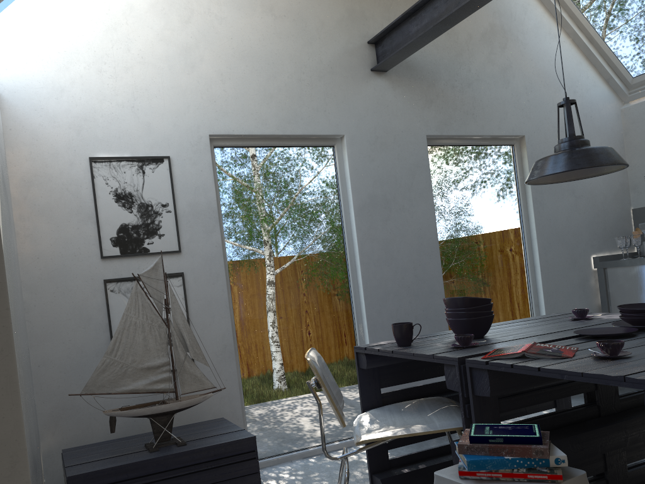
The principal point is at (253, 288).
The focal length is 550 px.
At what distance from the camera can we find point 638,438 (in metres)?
2.32

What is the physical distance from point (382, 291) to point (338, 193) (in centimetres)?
75

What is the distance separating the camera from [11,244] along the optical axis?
2.02 m

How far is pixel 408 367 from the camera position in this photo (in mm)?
3009

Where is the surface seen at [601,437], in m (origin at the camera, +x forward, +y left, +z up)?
(2.24, -1.40, -0.60)

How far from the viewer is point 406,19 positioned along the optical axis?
3576mm

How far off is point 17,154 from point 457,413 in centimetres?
260

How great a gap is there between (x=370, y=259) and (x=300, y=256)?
50 cm

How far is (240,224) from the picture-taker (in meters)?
3.58

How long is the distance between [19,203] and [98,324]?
2.58 feet

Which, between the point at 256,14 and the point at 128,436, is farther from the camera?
the point at 256,14

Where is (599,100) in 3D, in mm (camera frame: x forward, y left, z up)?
(4751, -2997, 1625)

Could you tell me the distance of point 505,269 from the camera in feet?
14.4

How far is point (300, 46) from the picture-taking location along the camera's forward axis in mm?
3686

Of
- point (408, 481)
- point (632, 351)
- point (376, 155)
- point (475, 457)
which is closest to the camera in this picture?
point (475, 457)

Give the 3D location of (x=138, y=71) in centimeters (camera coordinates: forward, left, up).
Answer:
(328, 68, 129)

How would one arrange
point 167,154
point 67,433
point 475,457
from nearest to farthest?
point 475,457, point 67,433, point 167,154

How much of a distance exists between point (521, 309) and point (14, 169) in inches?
150

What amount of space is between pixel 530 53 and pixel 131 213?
11.6 feet

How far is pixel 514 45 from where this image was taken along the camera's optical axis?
14.5ft

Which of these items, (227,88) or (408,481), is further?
(227,88)

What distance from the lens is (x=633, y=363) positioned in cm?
173

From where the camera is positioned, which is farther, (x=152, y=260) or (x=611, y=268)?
(x=611, y=268)
